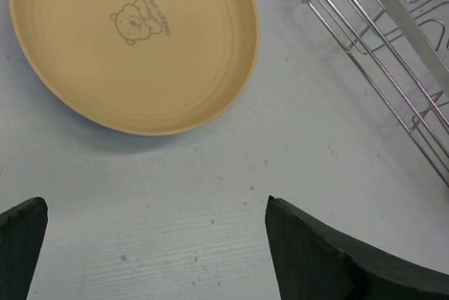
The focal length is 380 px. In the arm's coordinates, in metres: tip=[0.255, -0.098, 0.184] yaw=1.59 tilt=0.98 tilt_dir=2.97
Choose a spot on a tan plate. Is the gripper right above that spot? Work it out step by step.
Tan plate: at (133, 17)
Where the gripper would land: (104, 212)
Gap right in the picture: about 0.017 m
Gap up in the picture: about 0.159 m
Picture right, in the arm's axes = (cos(yaw), sin(yaw)) = (cos(1.59), sin(1.59)) = (-0.019, 1.000)
Picture up, in the arm's axes = (-sin(yaw), cos(yaw)) = (-1.000, -0.019)
Move = gap right * picture right + gap up * picture up = 0.017 * (-0.019, 1.000) + 0.159 * (-1.000, -0.019) = (-0.159, 0.014) m
Target = tip + move = (0.255, -0.098) + (-0.159, 0.014) = (0.096, -0.084) m
Distance to move = sqrt((-0.159)^2 + 0.014^2) = 0.160 m
Lined up (within 0.02 m)? 0.160 >= 0.02, so no
